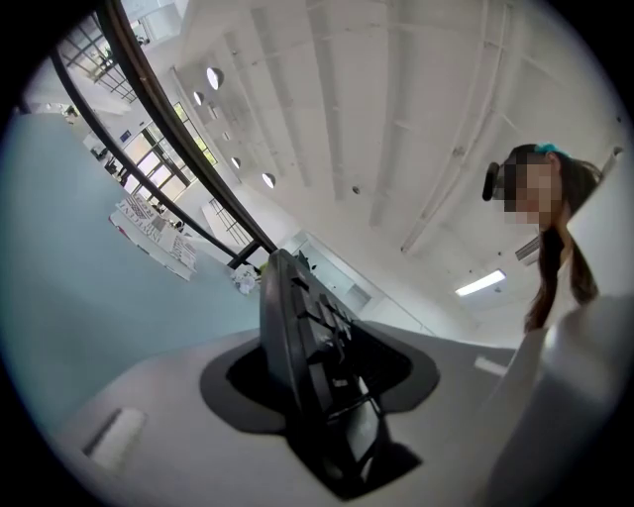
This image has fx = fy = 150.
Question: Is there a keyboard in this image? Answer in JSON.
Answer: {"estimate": true}

